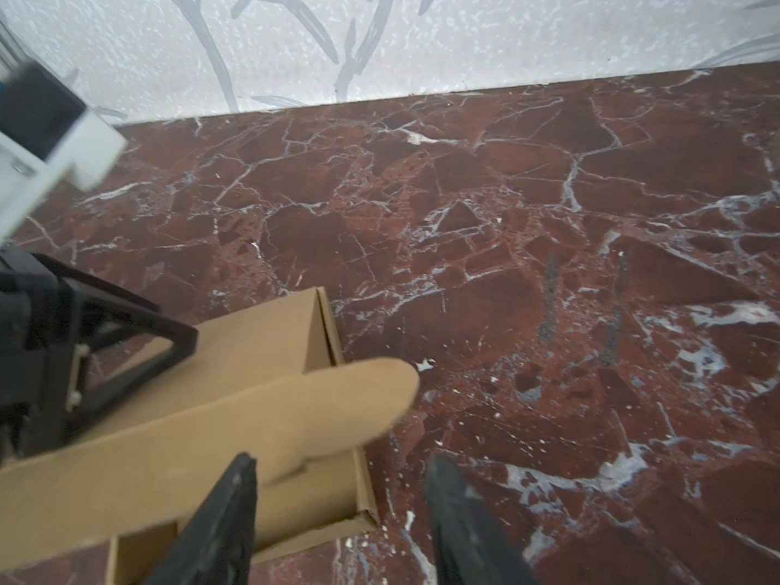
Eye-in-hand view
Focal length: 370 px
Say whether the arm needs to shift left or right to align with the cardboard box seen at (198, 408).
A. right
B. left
B
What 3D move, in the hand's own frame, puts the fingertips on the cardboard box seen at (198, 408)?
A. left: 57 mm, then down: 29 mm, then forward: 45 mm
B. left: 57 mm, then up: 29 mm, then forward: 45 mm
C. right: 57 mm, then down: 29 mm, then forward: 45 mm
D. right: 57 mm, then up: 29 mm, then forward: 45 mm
A
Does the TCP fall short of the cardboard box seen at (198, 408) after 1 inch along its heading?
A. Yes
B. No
A
